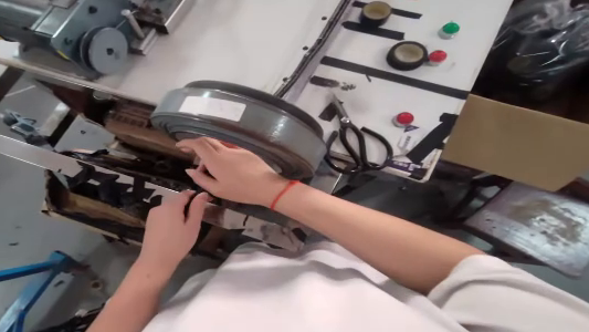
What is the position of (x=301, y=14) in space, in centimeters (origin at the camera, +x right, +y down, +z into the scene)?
(0.9, -34.5, 63.2)

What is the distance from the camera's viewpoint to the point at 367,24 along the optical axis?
2.046 feet

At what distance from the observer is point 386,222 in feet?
1.170

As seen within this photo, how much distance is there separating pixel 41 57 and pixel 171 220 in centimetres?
50.0

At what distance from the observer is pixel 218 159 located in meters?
0.397

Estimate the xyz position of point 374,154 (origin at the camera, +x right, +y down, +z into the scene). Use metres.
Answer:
(0.116, -0.023, 0.552)

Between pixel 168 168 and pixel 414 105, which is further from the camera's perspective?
pixel 168 168

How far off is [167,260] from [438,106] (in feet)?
1.628

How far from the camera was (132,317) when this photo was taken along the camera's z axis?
0.340 m

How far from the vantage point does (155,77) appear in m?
0.569

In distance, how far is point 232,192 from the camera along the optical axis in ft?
1.260

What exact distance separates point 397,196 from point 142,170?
91.9cm

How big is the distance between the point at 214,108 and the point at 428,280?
30.0 cm

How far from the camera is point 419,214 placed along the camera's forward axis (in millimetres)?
1448

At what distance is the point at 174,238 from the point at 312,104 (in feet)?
1.125

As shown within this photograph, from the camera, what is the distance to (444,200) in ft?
4.654

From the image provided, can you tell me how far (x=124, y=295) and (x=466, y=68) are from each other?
2.132ft

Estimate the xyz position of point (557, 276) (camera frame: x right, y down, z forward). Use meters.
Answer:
(0.806, 0.456, 1.205)

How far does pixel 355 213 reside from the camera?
1.198 feet
